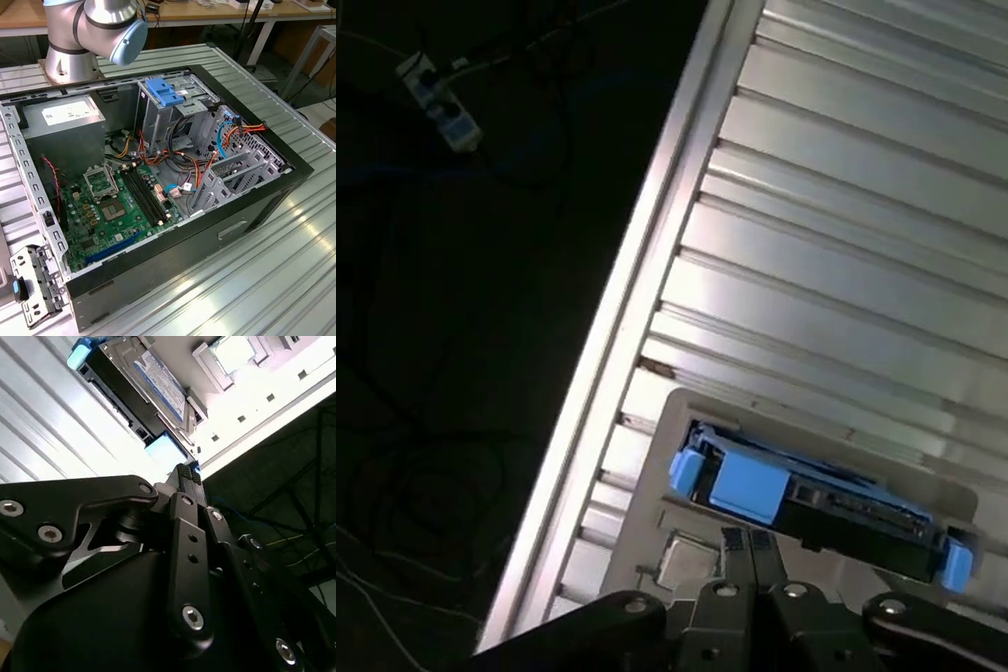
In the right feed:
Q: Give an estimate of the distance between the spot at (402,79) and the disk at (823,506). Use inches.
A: 53.0
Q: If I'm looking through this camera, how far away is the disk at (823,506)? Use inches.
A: 8.3
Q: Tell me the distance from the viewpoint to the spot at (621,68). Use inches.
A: 48.6
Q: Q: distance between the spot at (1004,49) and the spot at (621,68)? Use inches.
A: 39.5
